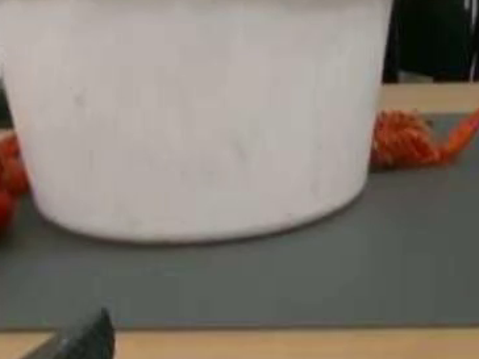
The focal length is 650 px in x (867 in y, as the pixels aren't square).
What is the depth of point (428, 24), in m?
2.660
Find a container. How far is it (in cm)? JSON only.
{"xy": [192, 104], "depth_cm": 26.8}
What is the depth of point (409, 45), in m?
2.683
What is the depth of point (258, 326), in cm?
22.5
